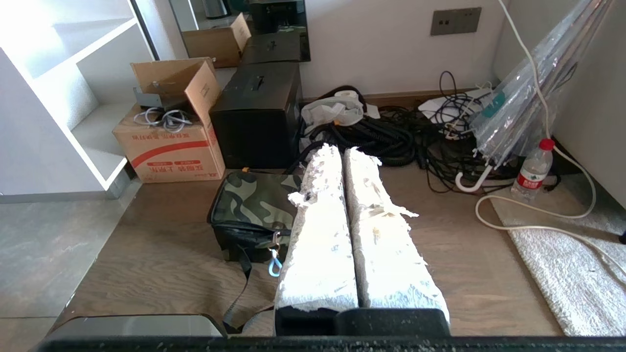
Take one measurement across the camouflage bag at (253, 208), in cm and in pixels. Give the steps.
Actual size ≈ 23.7 cm
Edges: (249, 260), (256, 173)
Size in the image = √((256 - 249)² + (260 - 173)²) = 87 px
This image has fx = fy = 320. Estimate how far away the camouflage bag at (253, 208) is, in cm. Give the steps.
Depth = focal length × actual size / size in the image = 320 × 23.7 / 87 = 87.2 cm
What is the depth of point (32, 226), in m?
1.080
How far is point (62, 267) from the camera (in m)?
0.938
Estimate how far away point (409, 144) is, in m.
1.183
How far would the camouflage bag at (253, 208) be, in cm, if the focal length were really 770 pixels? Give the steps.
Depth = focal length × actual size / size in the image = 770 × 23.7 / 87 = 209.8 cm
